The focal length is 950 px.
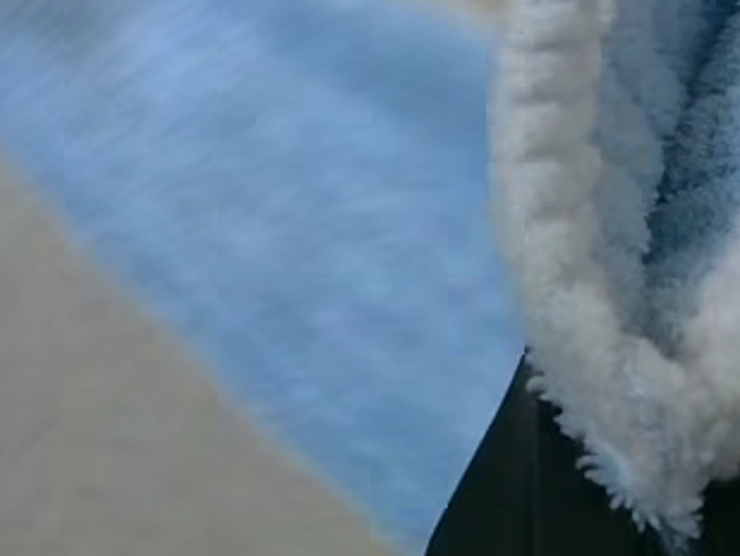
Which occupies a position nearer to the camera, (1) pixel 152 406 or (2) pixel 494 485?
(2) pixel 494 485

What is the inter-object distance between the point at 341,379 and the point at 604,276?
0.106 meters

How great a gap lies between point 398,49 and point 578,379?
0.144m

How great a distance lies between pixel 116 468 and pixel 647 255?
13.5 centimetres

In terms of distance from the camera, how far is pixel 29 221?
0.220 m

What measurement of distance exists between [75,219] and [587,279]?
162mm

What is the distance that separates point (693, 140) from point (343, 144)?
0.355ft

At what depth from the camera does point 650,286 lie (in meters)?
0.076

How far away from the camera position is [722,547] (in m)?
0.060

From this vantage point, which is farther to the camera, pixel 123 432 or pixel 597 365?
pixel 123 432

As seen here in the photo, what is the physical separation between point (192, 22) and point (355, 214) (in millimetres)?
68

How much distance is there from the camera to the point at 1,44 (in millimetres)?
230

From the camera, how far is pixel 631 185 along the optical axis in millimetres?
83

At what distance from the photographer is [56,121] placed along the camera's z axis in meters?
0.216

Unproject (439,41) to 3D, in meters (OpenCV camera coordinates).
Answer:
(0.014, -0.049, 0.194)

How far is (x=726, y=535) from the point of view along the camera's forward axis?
60 millimetres

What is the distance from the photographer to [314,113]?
0.197 meters

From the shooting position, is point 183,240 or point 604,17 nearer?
point 604,17

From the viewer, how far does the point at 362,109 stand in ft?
0.634

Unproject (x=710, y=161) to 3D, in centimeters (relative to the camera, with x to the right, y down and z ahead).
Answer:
(3.2, -1.1, 8.6)

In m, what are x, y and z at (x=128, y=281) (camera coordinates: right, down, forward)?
(-0.048, 0.001, 0.200)
